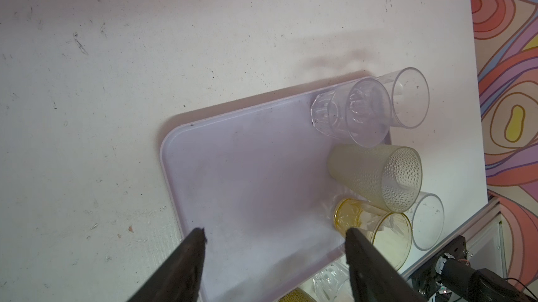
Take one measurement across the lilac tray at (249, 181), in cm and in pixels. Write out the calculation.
True span ≈ 27.1 cm
Edges: (245, 108), (295, 286)
Apparent span = √((295 − 245)² + (286 − 108)²) = 185 px
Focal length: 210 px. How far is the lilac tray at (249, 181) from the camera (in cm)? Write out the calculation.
Distance = focal length × true span / apparent span = 210 × 27.1 / 185 = 30.8 cm
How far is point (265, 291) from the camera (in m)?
0.315
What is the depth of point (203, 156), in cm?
27.3
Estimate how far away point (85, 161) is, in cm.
22.6
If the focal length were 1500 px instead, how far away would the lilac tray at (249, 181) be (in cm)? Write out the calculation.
Distance = focal length × true span / apparent span = 1500 × 27.1 / 185 = 219.7 cm
